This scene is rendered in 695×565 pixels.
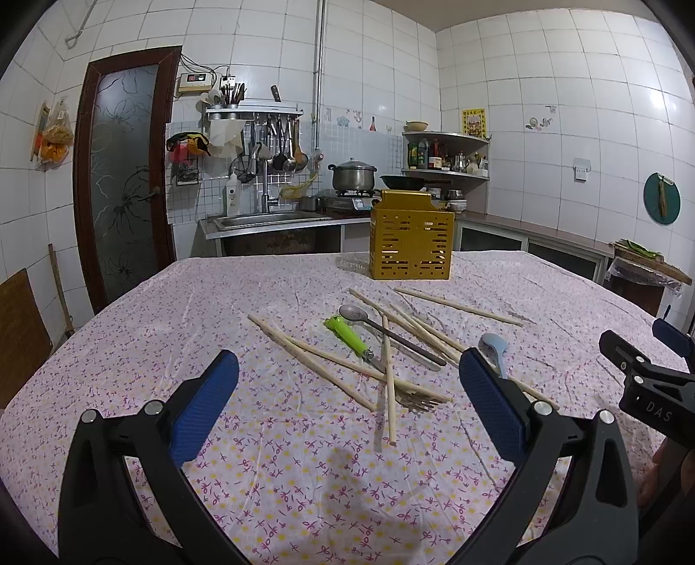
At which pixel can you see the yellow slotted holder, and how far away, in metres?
[411, 244], 0.474 metres

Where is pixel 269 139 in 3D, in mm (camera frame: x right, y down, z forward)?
(-447, -797, 1363)

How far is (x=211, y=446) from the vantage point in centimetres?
14.8

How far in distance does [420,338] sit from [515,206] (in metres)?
2.04

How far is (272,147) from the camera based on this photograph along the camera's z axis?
1.38 m

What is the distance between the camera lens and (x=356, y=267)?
550 mm

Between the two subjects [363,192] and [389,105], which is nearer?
[363,192]

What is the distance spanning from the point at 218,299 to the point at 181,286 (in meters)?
0.11

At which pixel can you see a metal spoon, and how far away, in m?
[369, 322], 0.325 m

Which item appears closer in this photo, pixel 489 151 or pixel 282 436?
pixel 282 436

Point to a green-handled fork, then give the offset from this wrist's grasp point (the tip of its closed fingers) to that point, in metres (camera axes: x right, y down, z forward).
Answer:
[348,337], offset (0.002, 0.033, 0.165)

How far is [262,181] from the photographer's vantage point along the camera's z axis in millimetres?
1377

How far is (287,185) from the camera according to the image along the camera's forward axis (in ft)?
5.06

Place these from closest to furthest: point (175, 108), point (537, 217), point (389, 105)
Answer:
1. point (175, 108)
2. point (537, 217)
3. point (389, 105)

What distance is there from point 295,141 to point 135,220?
41.86 inches

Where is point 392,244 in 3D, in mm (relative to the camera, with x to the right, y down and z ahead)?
(81, -59, 474)

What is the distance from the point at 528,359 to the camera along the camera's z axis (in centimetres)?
24.5

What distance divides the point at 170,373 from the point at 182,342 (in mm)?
61

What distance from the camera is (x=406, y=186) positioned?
164.7 cm

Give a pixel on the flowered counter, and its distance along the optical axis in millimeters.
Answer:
(152, 348), 247 millimeters

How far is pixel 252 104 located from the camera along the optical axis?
4.211ft
